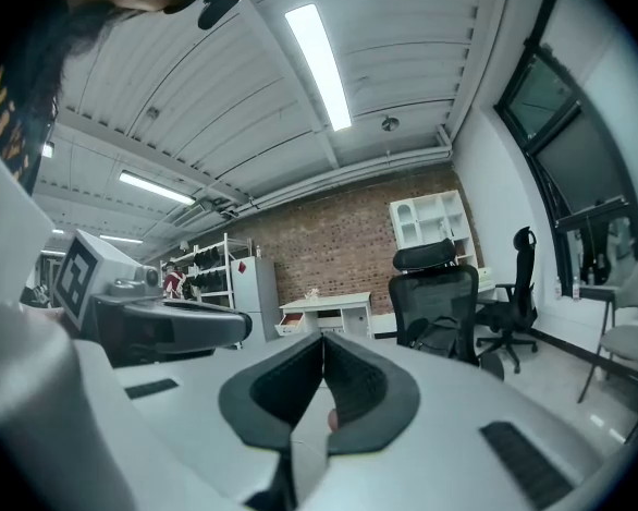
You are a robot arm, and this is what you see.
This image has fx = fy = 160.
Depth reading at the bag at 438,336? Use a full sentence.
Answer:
Looking through the camera, the bag at 438,336 is about 0.63 meters away.
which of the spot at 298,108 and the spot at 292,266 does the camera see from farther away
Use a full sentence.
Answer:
Ranking the spot at 298,108 and the spot at 292,266 by depth, the farther comes out as the spot at 292,266.
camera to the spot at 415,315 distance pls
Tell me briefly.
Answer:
The depth of the spot at 415,315 is 0.84 meters.
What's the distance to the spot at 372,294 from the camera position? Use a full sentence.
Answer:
From the viewpoint of this photo, the spot at 372,294 is 2.30 meters away.
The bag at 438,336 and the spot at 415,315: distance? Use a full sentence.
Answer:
The direct distance between the bag at 438,336 and the spot at 415,315 works out to 0.21 meters.
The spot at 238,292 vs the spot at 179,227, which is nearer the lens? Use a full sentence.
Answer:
Measured from the camera, the closer of the spot at 238,292 and the spot at 179,227 is the spot at 238,292.
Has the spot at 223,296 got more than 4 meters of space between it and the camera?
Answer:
nope
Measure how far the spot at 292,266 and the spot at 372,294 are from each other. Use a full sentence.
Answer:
The spot at 292,266 and the spot at 372,294 sit about 1.38 meters from each other.
